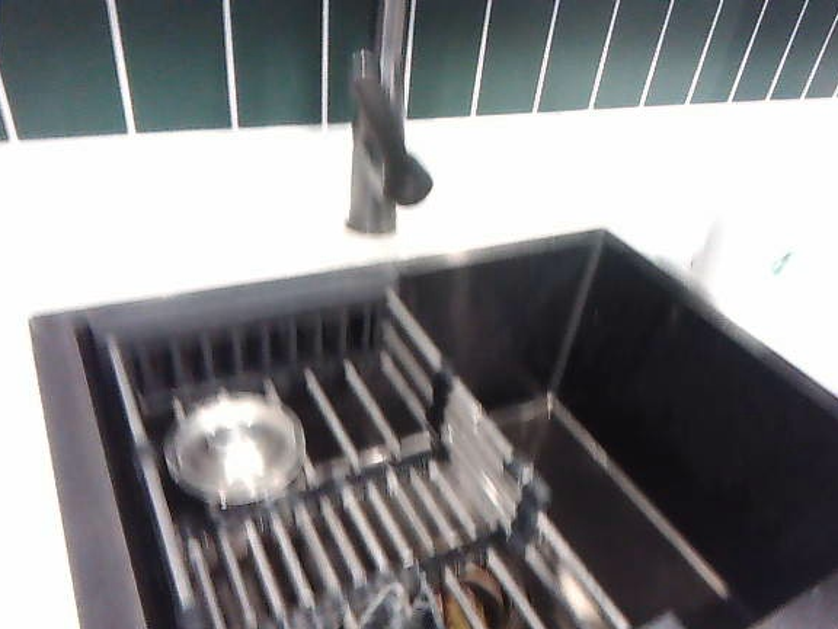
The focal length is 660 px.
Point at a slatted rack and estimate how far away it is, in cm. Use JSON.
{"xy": [277, 578], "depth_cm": 38.9}
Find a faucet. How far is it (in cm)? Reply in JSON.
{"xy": [387, 175], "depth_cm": 47.5}
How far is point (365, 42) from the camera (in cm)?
55.2
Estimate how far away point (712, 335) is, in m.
0.552
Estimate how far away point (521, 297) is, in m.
0.628
